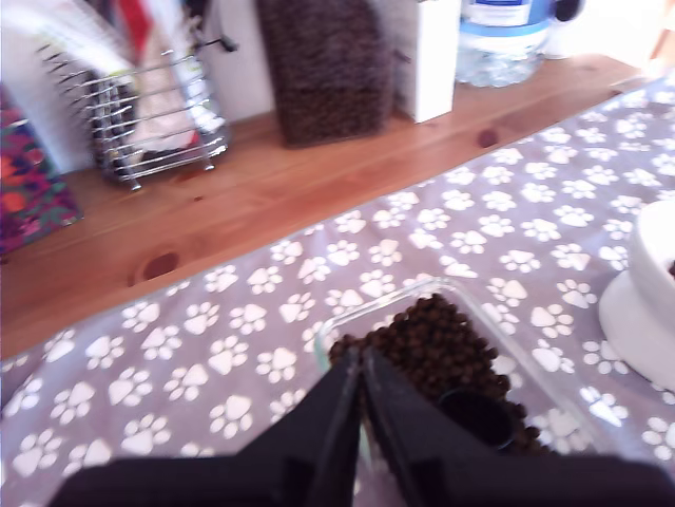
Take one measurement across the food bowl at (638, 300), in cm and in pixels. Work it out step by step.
Physical size ~ 11.3 cm
Edge pixels: (637, 219), (637, 371)
Size in the image = 371 - 219 = 152 px
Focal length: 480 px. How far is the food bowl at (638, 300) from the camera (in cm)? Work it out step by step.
Distance from the camera = focal length * physical size / size in the image = 480 * 11.3 / 152 = 35.7 cm
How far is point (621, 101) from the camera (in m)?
0.620
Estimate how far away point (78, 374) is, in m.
0.382
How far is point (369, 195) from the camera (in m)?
0.526
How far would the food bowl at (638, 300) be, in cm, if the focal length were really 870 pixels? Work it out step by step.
Distance from the camera = focal length * physical size / size in the image = 870 * 11.3 / 152 = 64.7 cm
